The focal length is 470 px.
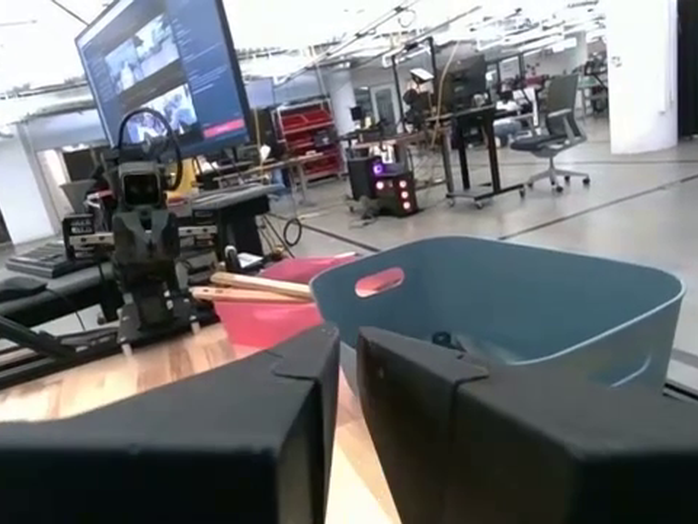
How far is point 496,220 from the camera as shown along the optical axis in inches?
170.81

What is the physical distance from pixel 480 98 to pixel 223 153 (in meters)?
4.18

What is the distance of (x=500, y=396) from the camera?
0.06 metres

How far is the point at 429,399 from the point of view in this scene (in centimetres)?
7.1

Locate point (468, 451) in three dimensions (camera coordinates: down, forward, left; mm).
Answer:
(25, 62, -15)

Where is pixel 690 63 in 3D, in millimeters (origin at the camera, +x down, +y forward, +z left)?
(-2063, 5183, -3525)

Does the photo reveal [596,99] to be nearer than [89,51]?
No

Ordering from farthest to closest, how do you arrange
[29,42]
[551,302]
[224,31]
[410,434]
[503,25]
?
[503,25] > [29,42] > [224,31] > [551,302] > [410,434]

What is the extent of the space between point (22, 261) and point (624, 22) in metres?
5.88

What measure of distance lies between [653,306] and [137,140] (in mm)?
1265

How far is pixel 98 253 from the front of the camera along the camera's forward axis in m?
0.55

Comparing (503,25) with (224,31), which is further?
(503,25)

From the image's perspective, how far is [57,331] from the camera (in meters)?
0.86

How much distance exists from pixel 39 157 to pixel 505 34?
5.17 m

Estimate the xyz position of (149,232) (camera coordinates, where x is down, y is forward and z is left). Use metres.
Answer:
(-0.036, 0.544, 0.240)

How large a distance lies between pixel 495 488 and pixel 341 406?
1.341ft

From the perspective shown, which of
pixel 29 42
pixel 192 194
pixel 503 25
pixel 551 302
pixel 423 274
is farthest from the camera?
pixel 503 25

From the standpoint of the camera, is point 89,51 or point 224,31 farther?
point 89,51

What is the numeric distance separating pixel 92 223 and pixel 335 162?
17.563 feet

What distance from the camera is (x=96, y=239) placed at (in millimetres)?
538

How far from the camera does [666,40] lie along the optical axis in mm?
4932

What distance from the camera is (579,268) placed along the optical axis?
400mm

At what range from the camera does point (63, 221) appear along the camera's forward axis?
52.9 cm
